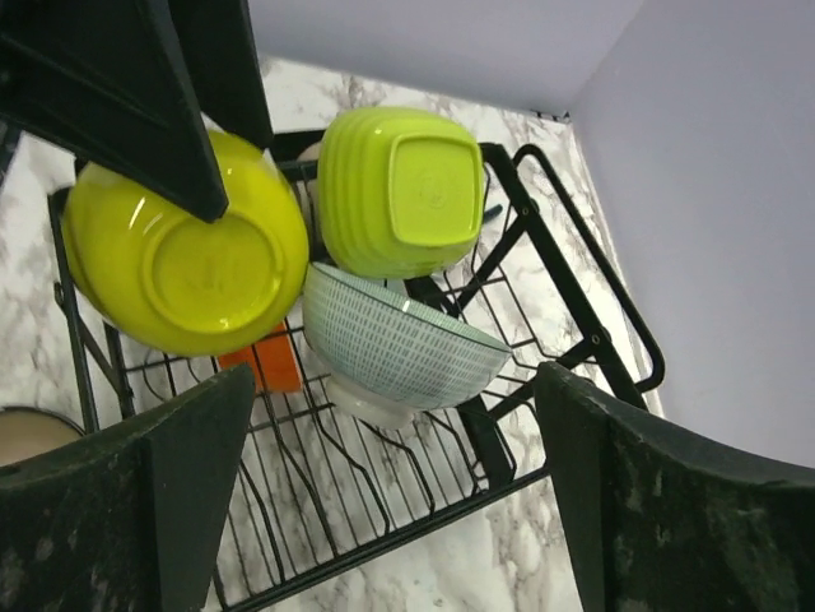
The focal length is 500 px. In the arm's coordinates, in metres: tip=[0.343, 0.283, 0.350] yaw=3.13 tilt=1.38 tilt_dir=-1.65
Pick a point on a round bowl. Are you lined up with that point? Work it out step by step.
Round bowl: at (400, 357)
Where the gripper would land if lowered straight down: (278, 511)
Offset right in the image ~ 0.018 m
Offset up in the image ~ 0.028 m
Image right, in the arm's axes = (cos(yaw), sin(yaw)) = (cos(3.13), sin(3.13)) = (-1.000, 0.012)
Image up, in the arm's axes = (-sin(yaw), cos(yaw)) = (-0.012, -1.000)
Move = offset right * image right + offset up * image up = 0.018 * (-1.000, 0.012) + 0.028 * (-0.012, -1.000) = (-0.018, -0.028) m
New position = tip + move = (0.343, 0.283) + (-0.018, -0.028) = (0.325, 0.255) m
Distance to move = sqrt((-0.018)**2 + (-0.028)**2) = 0.033 m
Lined up (within 0.02 m)? 0.033 >= 0.02, so no
